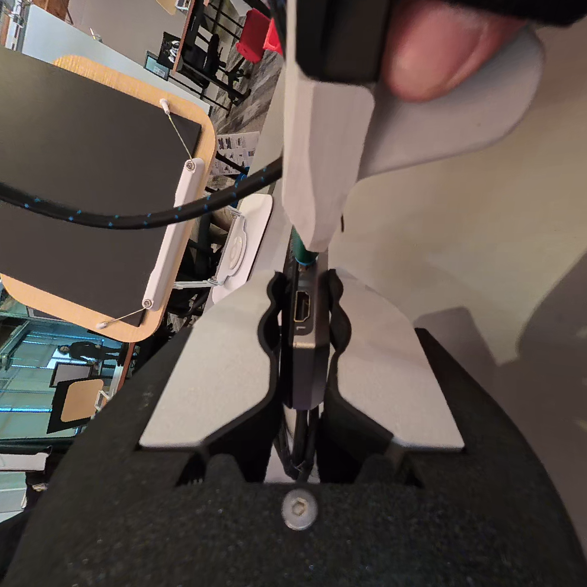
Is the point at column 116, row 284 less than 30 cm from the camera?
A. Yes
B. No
B
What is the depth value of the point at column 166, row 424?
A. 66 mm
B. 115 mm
A
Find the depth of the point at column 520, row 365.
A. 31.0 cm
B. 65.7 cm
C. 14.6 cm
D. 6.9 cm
C
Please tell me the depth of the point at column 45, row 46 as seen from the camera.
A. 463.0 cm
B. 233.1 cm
A
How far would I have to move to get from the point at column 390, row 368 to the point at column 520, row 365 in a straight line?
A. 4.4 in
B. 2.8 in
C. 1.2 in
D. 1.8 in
A
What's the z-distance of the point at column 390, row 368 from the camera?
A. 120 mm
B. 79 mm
B
